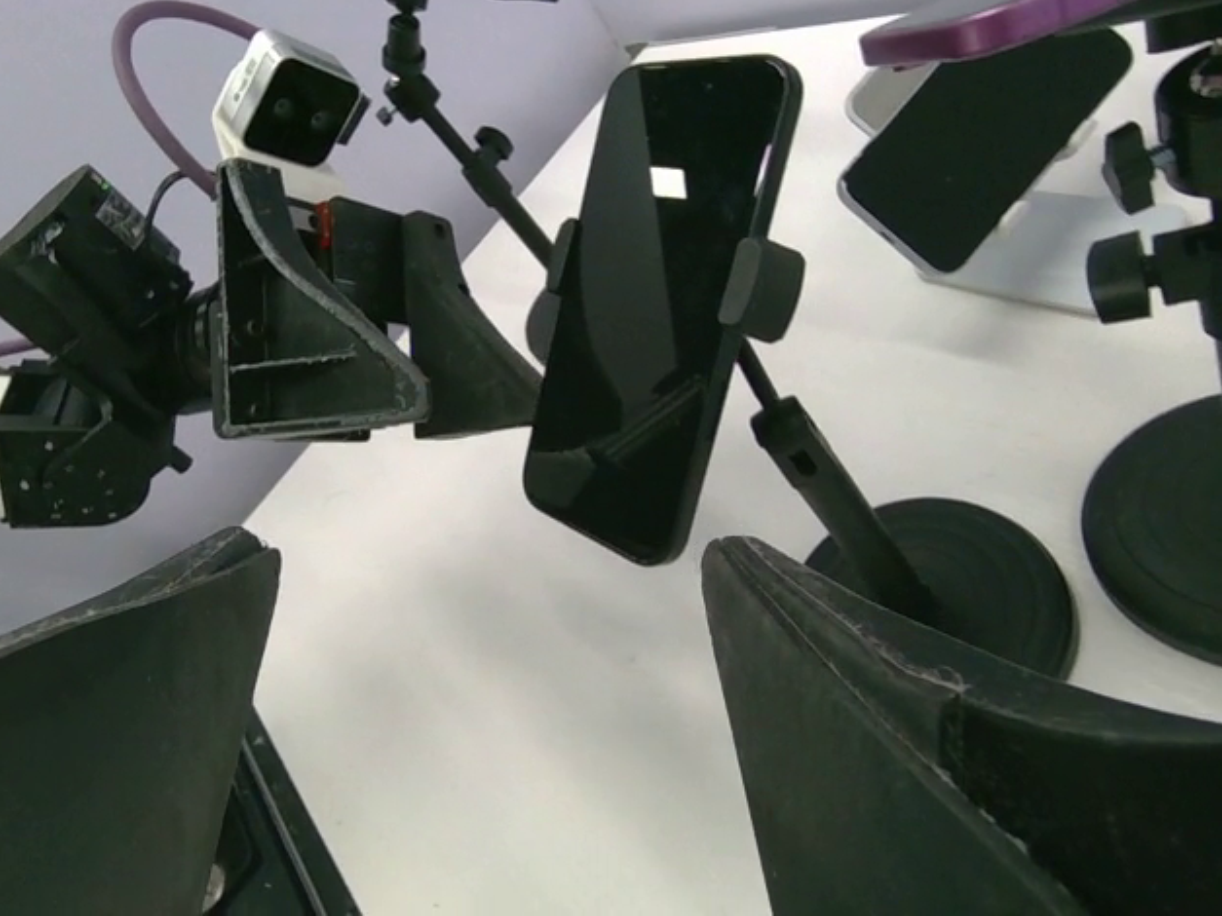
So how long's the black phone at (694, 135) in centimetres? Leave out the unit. 14.4
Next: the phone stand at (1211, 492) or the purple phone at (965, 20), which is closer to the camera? purple phone
